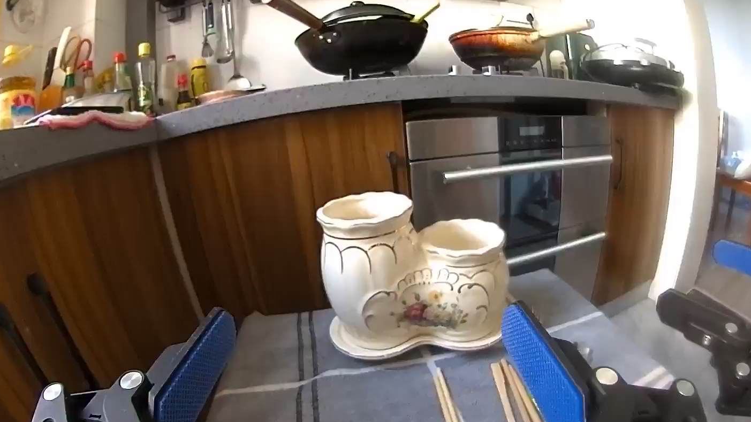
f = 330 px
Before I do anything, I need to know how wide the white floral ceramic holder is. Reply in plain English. The estimated width of the white floral ceramic holder is 16.4 cm.
